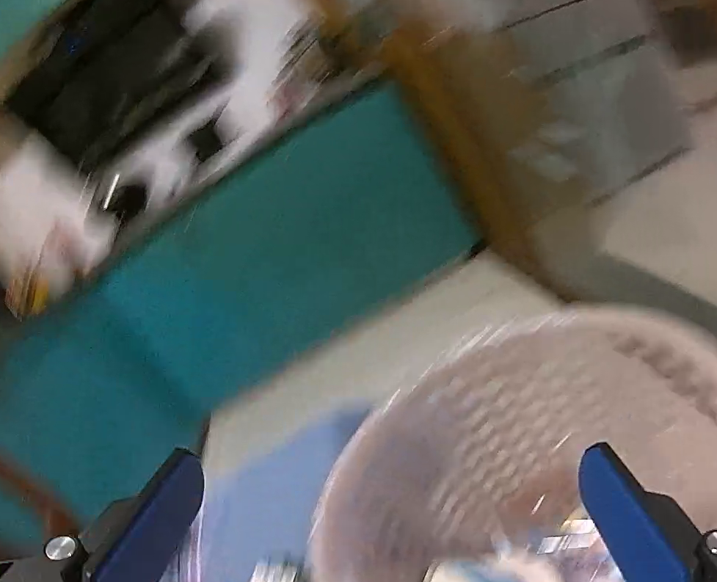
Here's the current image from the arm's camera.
the spot at pixel (514, 235) or the spot at pixel (462, 204) nearer to camera
Answer: spot at pixel (514, 235)
Is the camera closer to the spot at pixel (136, 136) than to the spot at pixel (51, 364)?
Answer: no
Is the spot at pixel (244, 250) further back in the scene than the spot at pixel (113, 398)?
Answer: yes
Distance from the spot at pixel (299, 56) to the spot at pixel (136, 136), in meters? Just the number.
Answer: 0.8
Depth of the spot at pixel (299, 56) from the viewer, in meters? Just the number.
Answer: 1.7
What's the length of the vector from the spot at pixel (113, 398) to the spot at pixel (462, 204), in meters? Just the number.
Answer: 1.4
Say how far the spot at pixel (51, 364) is from the spot at pixel (514, 235). Report lengths in meters. Just the number.
Answer: 1.4
